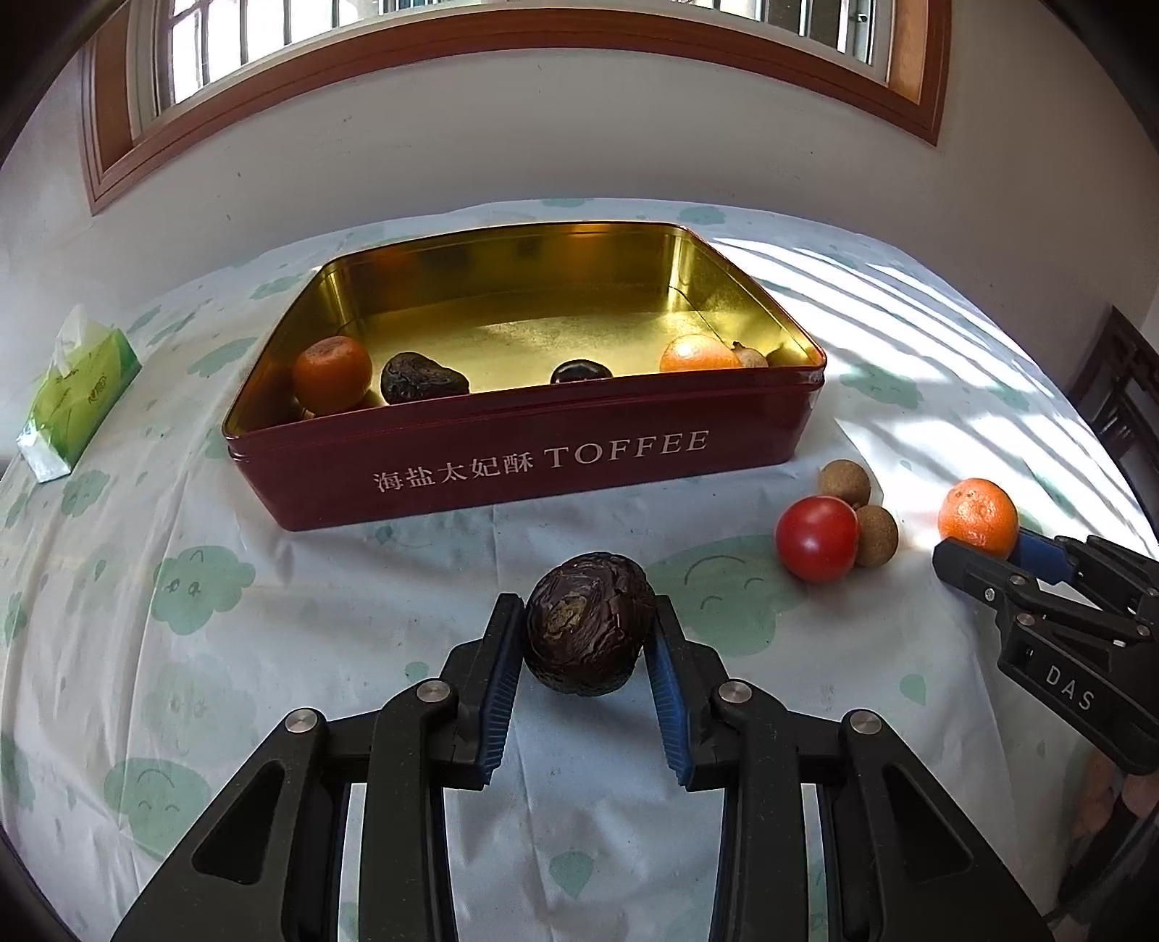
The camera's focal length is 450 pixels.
Input: If a spotlight sweeping sideways lit the red tomato at (818, 531) first and then the dark wrinkled fruit at (589, 613), which way was it moving, left or right?
Output: Left.
Input: If a caption for this image read 'the red tomato at (818, 531) is on the right, the dark wrinkled fruit at (589, 613) is on the left', would the caption contain an error?
Output: No.
